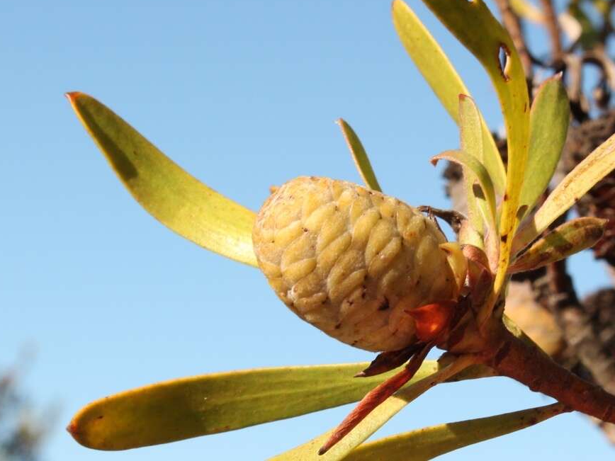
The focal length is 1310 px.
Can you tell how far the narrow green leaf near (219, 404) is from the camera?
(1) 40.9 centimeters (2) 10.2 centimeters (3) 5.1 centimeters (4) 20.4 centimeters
4
